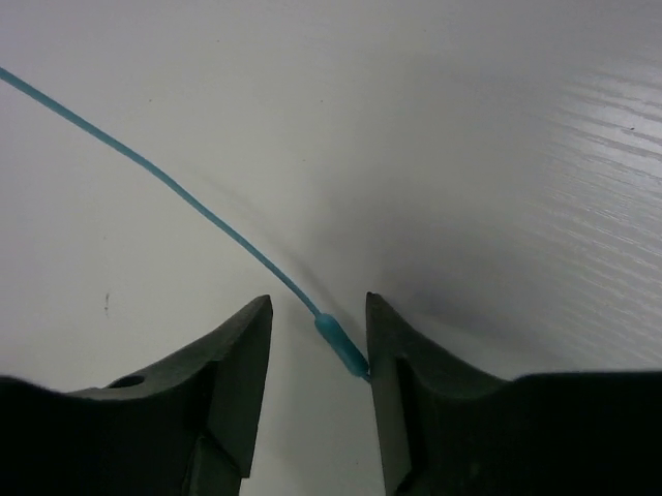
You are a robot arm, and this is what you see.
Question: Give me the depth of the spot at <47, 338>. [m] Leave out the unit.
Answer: 0.271

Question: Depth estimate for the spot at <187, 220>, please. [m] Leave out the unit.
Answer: 0.199

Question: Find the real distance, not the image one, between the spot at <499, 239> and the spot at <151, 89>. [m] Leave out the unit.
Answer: 0.183

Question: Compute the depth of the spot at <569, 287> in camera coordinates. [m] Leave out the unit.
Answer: 0.121

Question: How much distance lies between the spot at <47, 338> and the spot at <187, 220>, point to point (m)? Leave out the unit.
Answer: 0.159

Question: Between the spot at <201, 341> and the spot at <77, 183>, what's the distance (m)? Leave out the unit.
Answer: 0.200

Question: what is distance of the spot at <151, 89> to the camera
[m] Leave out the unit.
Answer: 0.207

